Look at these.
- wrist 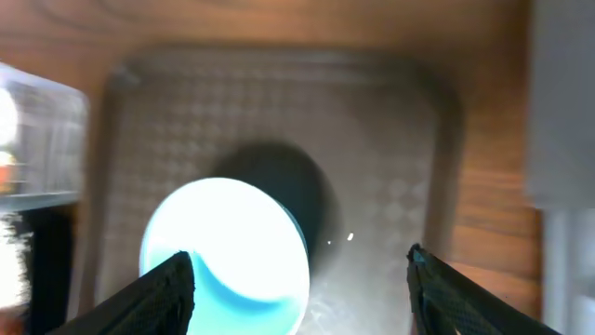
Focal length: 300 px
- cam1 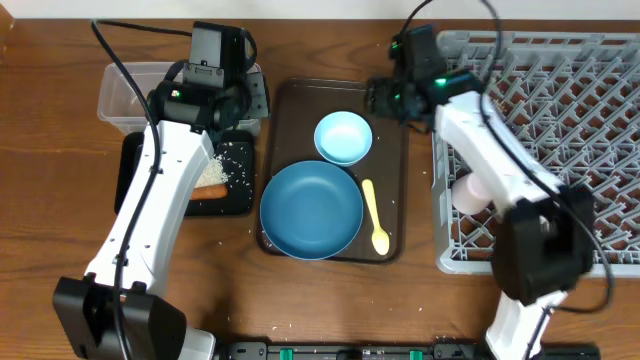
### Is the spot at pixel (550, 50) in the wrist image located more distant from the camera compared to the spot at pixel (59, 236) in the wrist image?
no

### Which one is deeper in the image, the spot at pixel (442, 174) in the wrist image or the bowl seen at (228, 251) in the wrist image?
Looks like the bowl seen at (228, 251) in the wrist image.

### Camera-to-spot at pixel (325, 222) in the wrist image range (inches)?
Depth: 8.7 inches.

